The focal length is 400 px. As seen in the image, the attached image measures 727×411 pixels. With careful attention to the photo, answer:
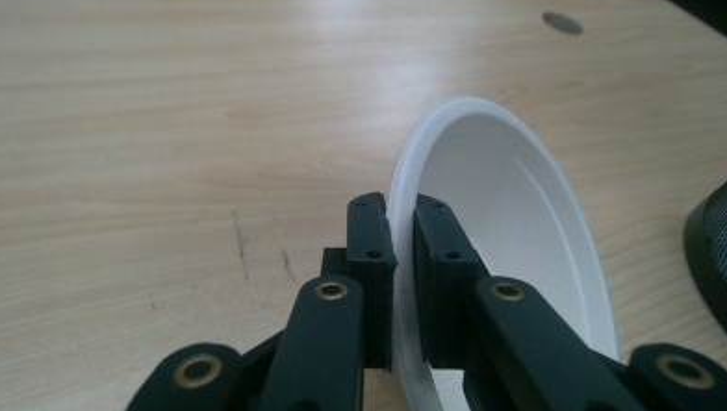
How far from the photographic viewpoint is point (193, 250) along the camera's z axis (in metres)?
0.20

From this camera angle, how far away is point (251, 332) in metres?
0.18

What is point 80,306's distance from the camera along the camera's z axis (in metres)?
0.18

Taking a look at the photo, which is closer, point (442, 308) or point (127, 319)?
point (442, 308)

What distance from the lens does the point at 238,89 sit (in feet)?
0.94

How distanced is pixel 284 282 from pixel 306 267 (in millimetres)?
14

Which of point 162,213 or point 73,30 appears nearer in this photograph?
point 162,213

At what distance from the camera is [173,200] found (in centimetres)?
21.9

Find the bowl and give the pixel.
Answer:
[507, 197]

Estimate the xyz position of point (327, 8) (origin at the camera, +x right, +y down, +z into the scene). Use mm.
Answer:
(-35, -190, 386)

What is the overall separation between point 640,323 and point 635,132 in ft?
0.65

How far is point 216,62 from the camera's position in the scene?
302 mm

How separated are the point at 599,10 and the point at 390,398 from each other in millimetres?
566

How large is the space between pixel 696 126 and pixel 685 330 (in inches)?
9.66

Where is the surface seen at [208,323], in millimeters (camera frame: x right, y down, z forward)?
(-71, 54, 183)

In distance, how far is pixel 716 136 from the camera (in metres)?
0.38

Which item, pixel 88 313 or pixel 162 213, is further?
pixel 162 213

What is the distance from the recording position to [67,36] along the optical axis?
28.7cm
